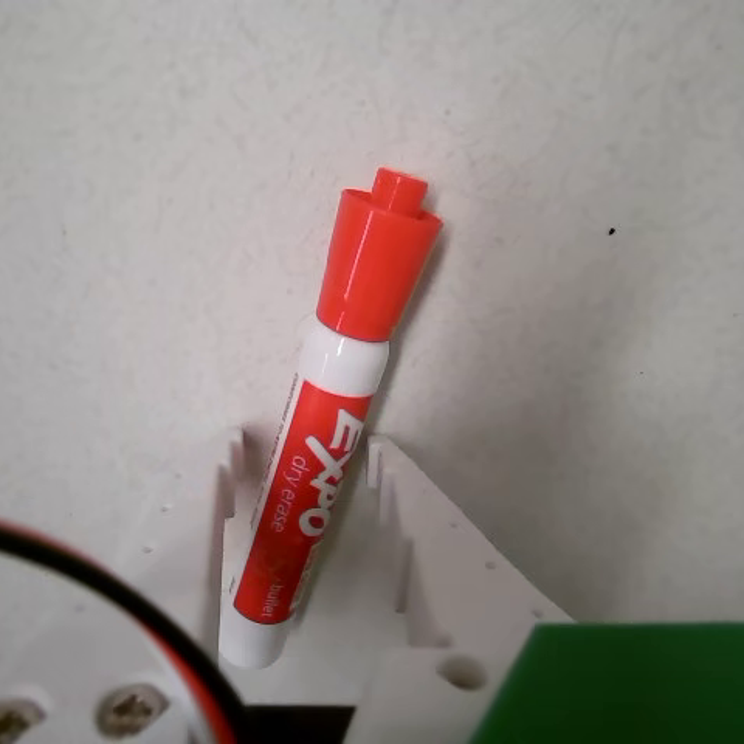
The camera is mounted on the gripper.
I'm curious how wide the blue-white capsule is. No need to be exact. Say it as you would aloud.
can't see any blue-white capsule
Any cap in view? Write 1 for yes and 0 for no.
1
